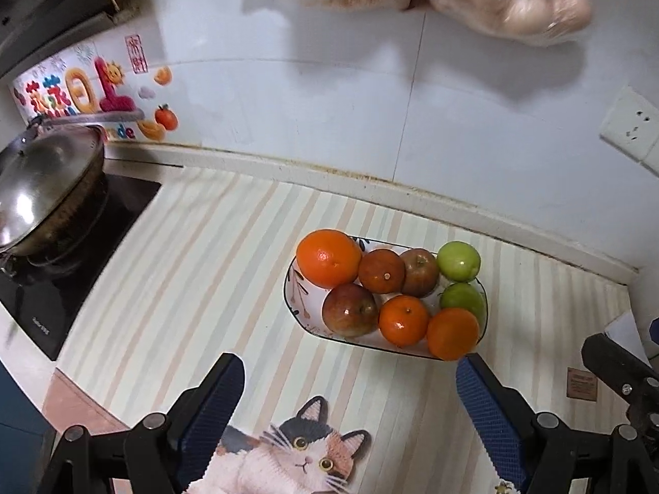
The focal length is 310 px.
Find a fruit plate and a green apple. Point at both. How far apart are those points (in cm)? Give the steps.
Fruit plate: at (305, 298), depth: about 39.6 cm
Green apple: at (458, 258), depth: about 37.7 cm
Difference across the image: about 20.0 cm
Depth difference = 39.6 - 37.7 = 1.9 cm
Total distance = sqrt(difference across the image^2 + depth difference^2) = sqrt(20.0^2 + 1.9^2) = 20.1 cm
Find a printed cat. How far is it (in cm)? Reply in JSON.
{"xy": [302, 456], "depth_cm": 30.3}
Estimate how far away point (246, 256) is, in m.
0.440
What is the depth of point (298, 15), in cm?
27.6
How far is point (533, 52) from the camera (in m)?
0.236
